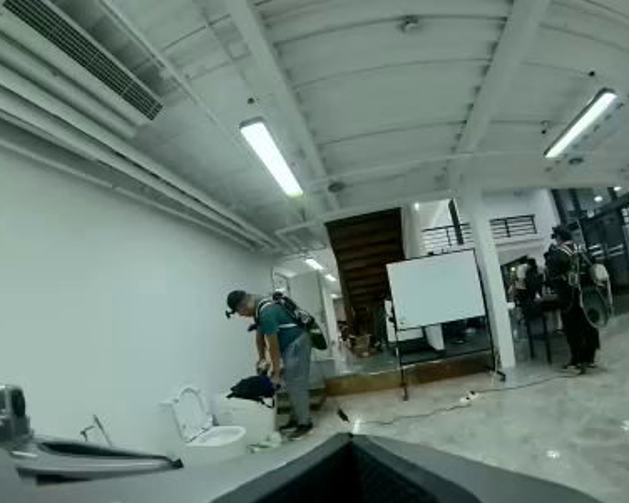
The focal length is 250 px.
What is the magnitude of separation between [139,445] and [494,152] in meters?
4.419

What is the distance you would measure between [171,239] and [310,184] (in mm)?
1589

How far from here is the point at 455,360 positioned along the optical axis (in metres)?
2.777

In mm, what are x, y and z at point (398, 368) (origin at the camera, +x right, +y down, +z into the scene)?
(1112, 1541, 2981)

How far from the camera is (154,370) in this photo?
1.905 m

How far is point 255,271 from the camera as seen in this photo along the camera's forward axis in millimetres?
4261

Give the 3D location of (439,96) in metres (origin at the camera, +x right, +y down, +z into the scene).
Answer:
(1.044, -1.451, 2.017)

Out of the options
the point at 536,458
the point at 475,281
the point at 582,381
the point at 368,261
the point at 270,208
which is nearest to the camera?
the point at 536,458

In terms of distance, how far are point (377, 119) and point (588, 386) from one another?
128.45 inches

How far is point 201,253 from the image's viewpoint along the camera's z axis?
119.77 inches

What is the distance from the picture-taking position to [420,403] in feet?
7.199

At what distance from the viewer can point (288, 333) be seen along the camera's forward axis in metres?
2.260

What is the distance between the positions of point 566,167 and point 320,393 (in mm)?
5165

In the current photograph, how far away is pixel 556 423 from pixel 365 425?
1678 millimetres

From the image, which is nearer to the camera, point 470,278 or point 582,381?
point 582,381

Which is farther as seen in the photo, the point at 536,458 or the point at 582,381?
the point at 582,381

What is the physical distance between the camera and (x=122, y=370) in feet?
5.318

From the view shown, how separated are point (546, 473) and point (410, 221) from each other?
3572mm

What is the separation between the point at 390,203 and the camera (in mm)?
3614

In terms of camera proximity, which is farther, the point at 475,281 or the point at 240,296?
the point at 475,281

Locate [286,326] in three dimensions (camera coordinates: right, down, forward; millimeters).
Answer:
(-267, 684, 2274)

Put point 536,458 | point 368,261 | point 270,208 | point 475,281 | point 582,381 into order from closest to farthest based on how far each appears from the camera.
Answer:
point 536,458
point 582,381
point 475,281
point 270,208
point 368,261

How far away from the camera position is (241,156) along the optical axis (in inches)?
101.43
